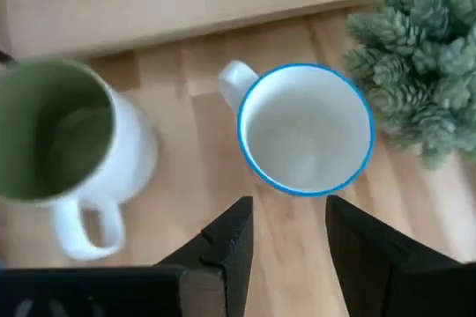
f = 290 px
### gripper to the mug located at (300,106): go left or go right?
Right, no doubt.

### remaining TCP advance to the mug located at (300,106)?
Approximately 4.4 inches.

